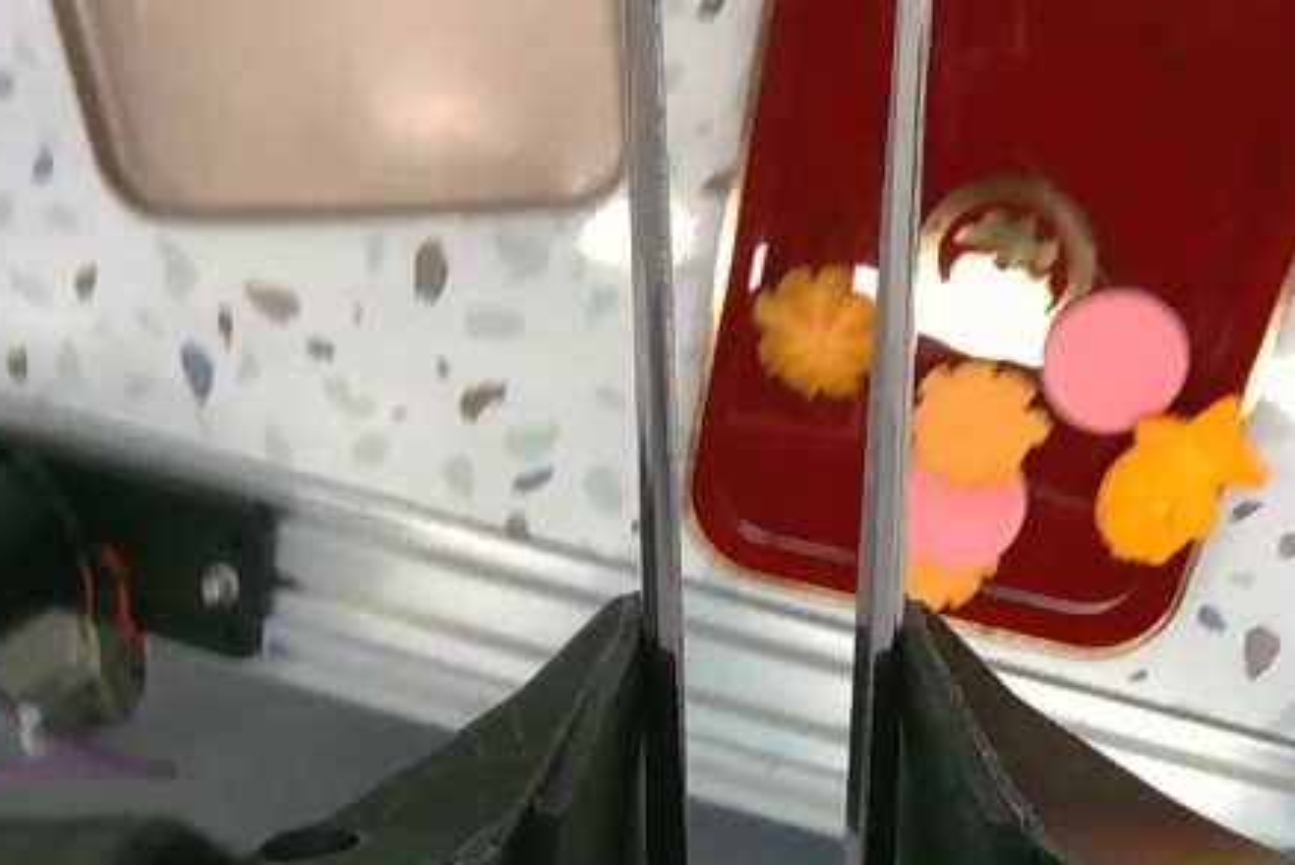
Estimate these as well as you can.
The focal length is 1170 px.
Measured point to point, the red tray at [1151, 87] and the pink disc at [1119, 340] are 0.075 meters apart.
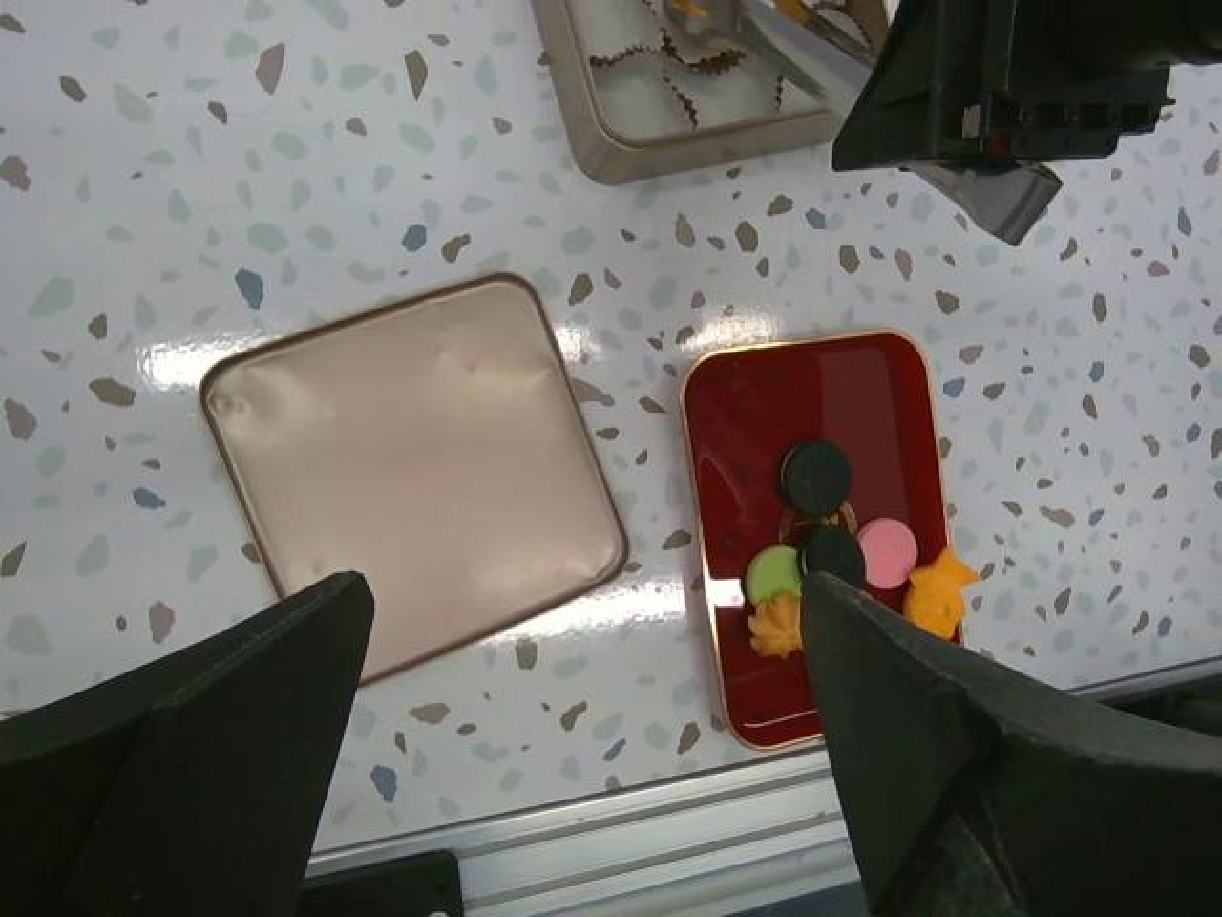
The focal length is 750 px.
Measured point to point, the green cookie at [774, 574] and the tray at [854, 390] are 0.128 meters apart.
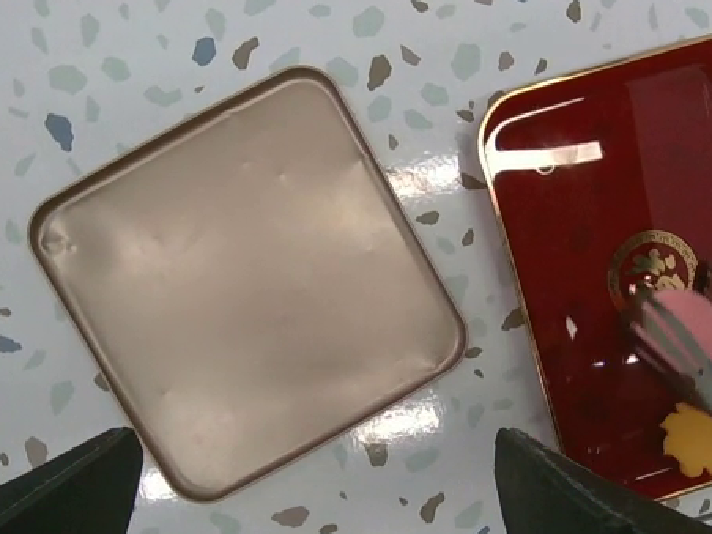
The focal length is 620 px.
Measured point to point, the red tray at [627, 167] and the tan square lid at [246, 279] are 0.224 meters apart.
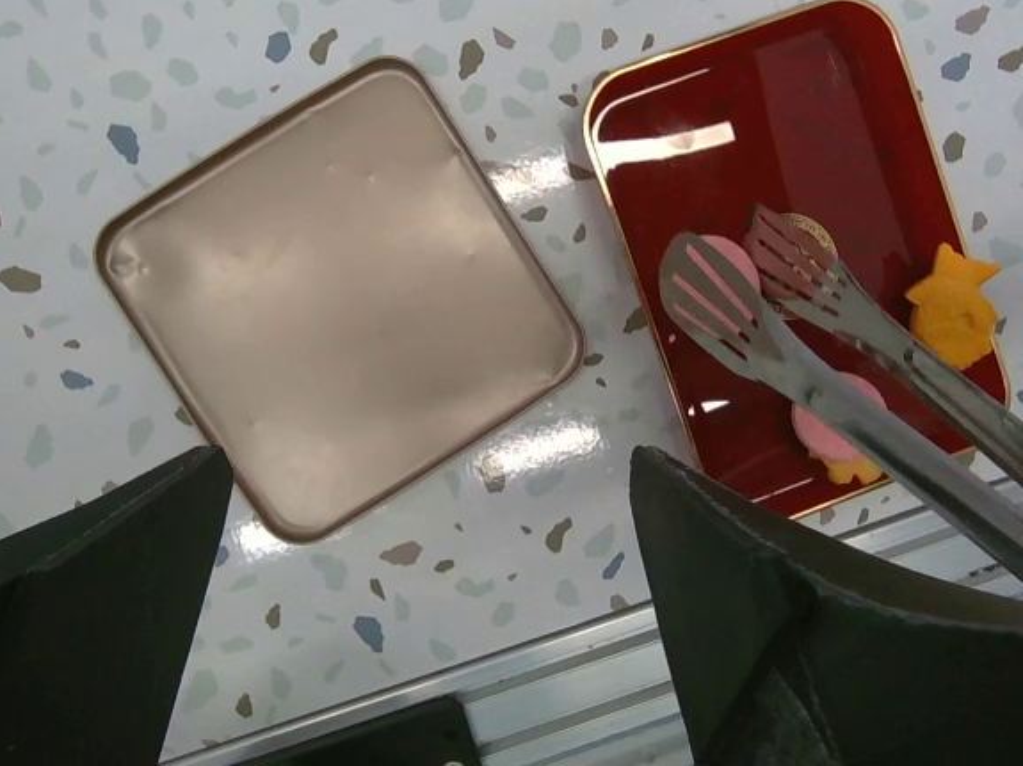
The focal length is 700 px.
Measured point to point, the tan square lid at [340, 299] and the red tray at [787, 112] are 0.248 meters apart.
